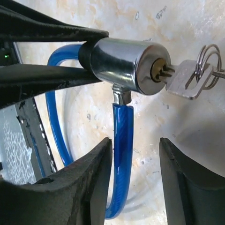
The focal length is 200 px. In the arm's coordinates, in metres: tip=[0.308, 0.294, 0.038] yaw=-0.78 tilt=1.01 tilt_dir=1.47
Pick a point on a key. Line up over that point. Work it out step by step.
Key: at (183, 79)
Where the gripper would land: (157, 136)
Offset right in the picture ~ 0.055 m
Offset up in the picture ~ 0.044 m
Picture right, in the arm's axes = (cos(yaw), sin(yaw)) = (cos(-0.78), sin(-0.78)) = (0.711, -0.703)
Picture up, in the arm's axes = (-sin(yaw), cos(yaw)) = (0.703, 0.711)
Move = offset right * picture right + offset up * picture up = 0.055 * (0.711, -0.703) + 0.044 * (0.703, 0.711) = (0.070, -0.007) m
Goal = tip + move = (0.308, 0.294) + (0.070, -0.007) = (0.378, 0.287) m
Length of the move = sqrt(0.070**2 + (-0.007)**2) = 0.070 m
Lined up before the move (within 0.02 m)? 0.070 >= 0.02, so no
